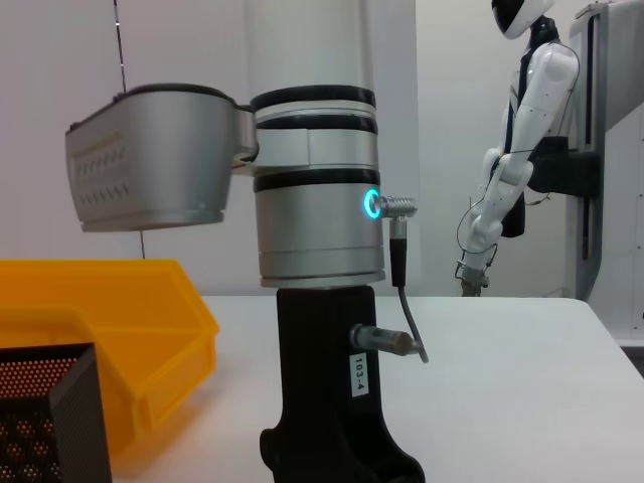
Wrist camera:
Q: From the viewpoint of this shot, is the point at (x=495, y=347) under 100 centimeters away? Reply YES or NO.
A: YES.
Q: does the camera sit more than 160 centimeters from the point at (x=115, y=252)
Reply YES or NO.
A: NO.
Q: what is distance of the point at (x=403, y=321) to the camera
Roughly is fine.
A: ~71 centimeters.
